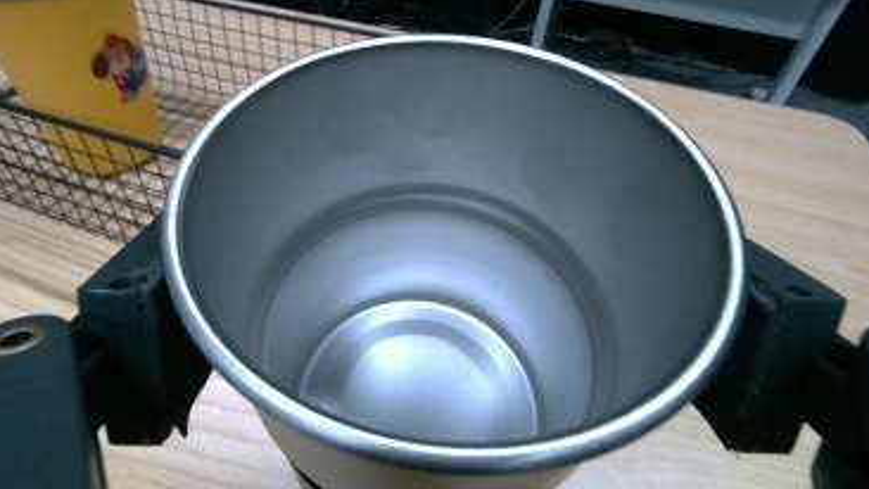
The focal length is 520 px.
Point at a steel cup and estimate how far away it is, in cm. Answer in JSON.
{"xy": [452, 264], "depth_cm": 12.6}
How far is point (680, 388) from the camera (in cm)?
5.4
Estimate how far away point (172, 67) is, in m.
0.41
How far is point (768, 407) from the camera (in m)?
0.07
